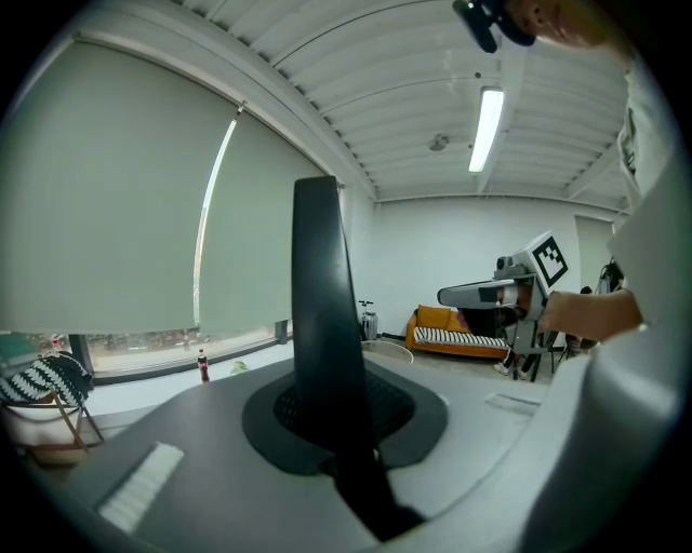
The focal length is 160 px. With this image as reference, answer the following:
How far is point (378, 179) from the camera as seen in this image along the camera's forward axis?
8.562ft

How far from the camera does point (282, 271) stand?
1492 mm

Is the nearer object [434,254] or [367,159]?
[367,159]

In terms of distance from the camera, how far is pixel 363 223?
268.7cm

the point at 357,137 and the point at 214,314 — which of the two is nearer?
the point at 214,314

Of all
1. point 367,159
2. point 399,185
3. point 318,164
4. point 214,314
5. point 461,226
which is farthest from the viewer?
point 399,185

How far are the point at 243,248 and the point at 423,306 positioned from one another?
2652 millimetres

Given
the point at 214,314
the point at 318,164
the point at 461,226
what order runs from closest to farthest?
the point at 214,314
the point at 318,164
the point at 461,226

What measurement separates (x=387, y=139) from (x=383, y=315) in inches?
111.50

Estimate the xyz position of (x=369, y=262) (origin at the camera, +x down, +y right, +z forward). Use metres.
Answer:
(-0.204, 0.484, 2.945)

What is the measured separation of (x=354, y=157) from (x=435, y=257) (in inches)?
82.50

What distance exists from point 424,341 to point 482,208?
248.9cm

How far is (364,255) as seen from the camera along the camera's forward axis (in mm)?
2759

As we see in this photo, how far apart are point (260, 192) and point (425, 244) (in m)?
2.65

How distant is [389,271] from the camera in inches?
117.55

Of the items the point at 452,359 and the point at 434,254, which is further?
the point at 434,254

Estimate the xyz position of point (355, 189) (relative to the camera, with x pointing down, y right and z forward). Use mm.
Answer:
(-1316, 192, 2354)

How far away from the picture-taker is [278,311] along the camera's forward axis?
145.9 cm

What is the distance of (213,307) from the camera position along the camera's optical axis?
94.4 centimetres

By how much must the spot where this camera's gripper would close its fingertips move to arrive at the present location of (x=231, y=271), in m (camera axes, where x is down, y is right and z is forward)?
(-0.071, -0.823, 0.955)

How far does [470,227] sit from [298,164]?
2838 millimetres

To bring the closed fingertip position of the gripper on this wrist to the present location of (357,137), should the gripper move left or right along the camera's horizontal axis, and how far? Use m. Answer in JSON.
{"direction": "right", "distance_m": 0.174}

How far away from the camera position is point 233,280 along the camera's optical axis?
1.07 m

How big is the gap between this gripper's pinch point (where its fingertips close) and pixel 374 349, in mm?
1739

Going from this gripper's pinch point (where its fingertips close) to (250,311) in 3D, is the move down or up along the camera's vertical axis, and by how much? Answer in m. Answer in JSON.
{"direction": "down", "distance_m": 0.252}

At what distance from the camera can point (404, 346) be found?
8.140 feet

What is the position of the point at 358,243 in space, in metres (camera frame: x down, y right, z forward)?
(-0.477, 0.243, 2.495)
